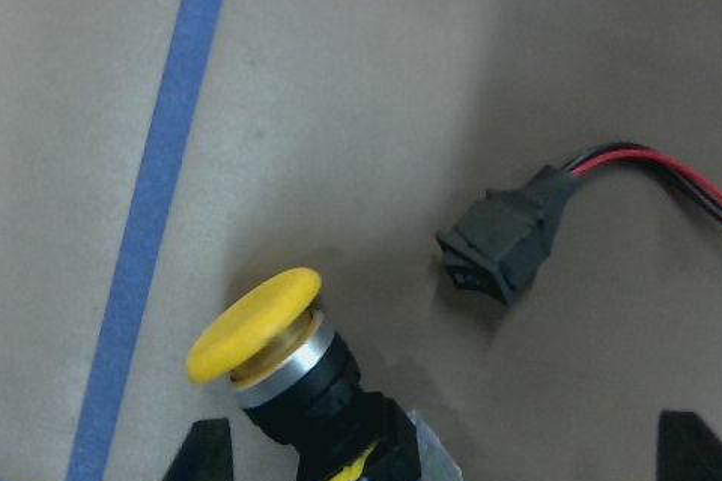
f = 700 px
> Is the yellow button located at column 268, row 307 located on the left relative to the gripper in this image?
yep
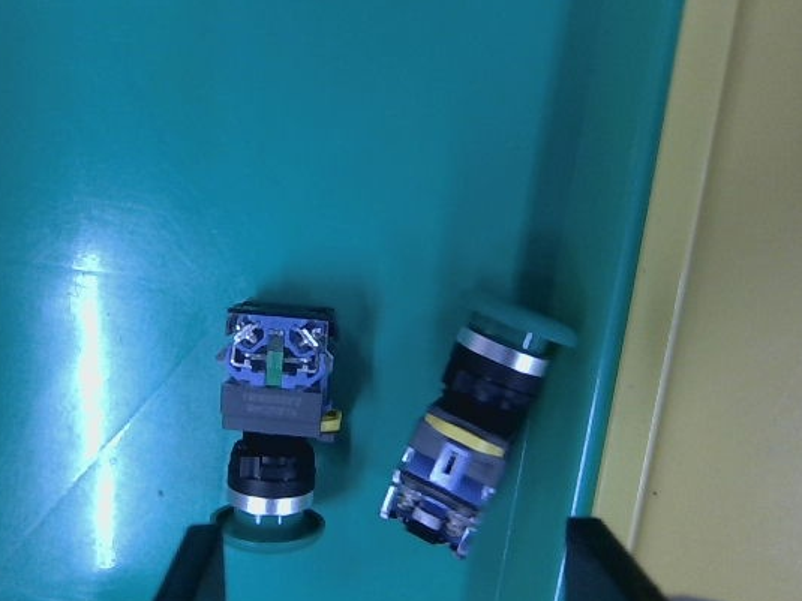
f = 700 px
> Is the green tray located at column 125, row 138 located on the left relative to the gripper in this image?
yep
